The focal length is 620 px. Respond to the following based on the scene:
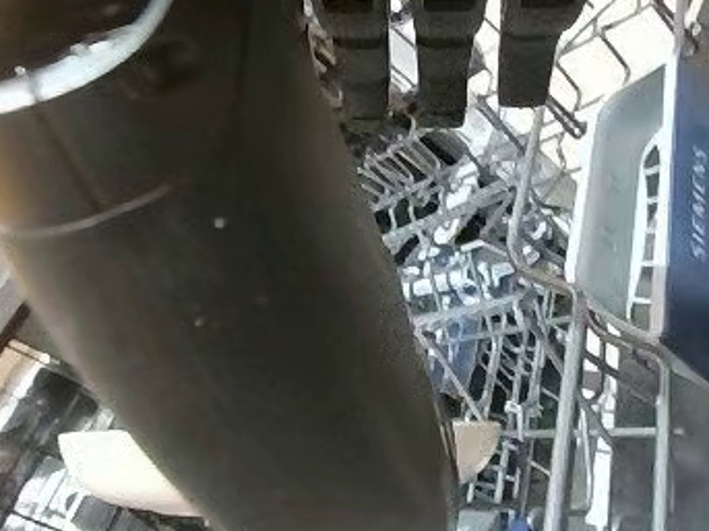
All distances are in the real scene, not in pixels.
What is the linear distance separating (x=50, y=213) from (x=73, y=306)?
1.0 cm

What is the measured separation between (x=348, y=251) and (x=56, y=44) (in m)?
0.034

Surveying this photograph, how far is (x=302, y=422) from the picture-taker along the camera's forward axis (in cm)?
7.2

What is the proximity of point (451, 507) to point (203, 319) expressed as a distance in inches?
2.44

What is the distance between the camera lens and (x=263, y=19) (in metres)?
0.054

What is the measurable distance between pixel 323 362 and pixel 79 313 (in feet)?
0.081

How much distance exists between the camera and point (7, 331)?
367mm

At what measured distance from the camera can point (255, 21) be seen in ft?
0.175

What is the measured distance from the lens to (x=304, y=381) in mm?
69

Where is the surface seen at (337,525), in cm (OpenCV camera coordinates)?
(-0.2, 3.5, 8.8)

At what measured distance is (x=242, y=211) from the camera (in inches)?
2.22

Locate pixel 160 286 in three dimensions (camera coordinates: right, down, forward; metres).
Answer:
(-0.017, 0.002, 0.057)

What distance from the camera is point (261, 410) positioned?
6.9 centimetres

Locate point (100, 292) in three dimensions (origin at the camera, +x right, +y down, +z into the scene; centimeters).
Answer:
(-2.3, 0.2, 5.8)

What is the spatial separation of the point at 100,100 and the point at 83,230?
12 millimetres

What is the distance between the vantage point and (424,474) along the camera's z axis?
0.092 m

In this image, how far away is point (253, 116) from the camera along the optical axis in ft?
0.178

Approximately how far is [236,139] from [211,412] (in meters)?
0.030
